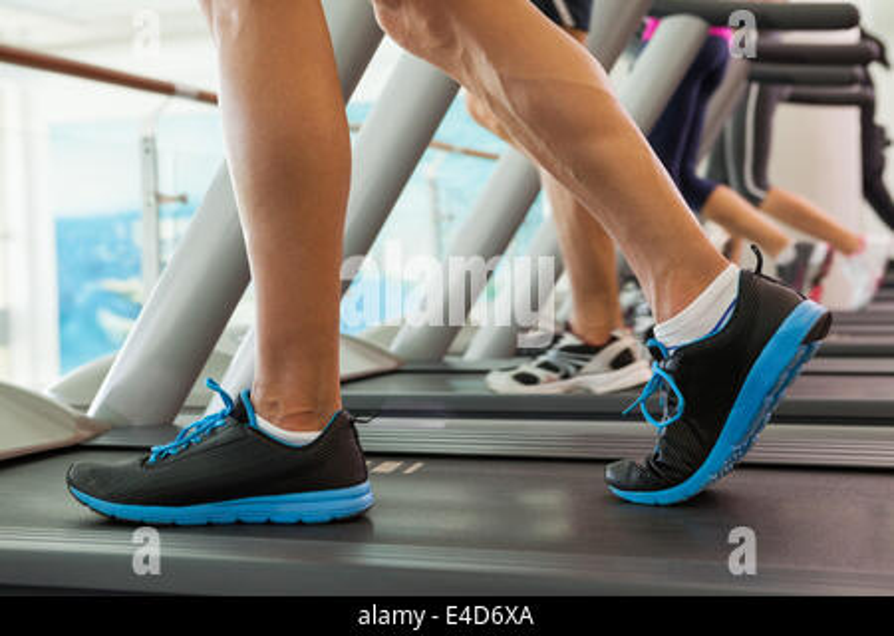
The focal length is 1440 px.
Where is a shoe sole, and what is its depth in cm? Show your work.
Pixel: (243, 509)
Endpoints: (80, 501), (370, 505)
Apparent size = sqrt((370 - 80)^2 + (505 - 501)^2) = 290 px
Actual size: about 28.0 cm
Distance = focal length * actual size / apparent size = 1440 * 28.0 / 290 = 139.0 cm
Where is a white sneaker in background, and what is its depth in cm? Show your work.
Pixel: (577, 368)
Endpoints: (485, 380), (646, 360)
Apparent size = sqrt((646 - 485)^2 + (380 - 360)^2) = 162 px
Actual size: about 25.4 cm
Distance = focal length * actual size / apparent size = 1440 * 25.4 / 162 = 225.8 cm
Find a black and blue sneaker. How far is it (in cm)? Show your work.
Pixel: (231, 476)
Endpoints: (68, 483), (362, 468)
Apparent size = sqrt((362 - 68)^2 + (483 - 468)^2) = 294 px
Actual size: about 28.3 cm
Distance = focal length * actual size / apparent size = 1440 * 28.3 / 294 = 138.6 cm
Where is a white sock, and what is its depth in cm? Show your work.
Pixel: (702, 313)
Endpoints: (664, 344), (738, 281)
Apparent size = sqrt((738 - 664)^2 + (344 - 281)^2) = 97 px
Actual size: about 9.3 cm
Distance = focal length * actual size / apparent size = 1440 * 9.3 / 97 = 138.1 cm
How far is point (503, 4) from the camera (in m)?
1.406
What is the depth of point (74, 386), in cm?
259.4
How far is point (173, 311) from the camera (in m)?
2.043
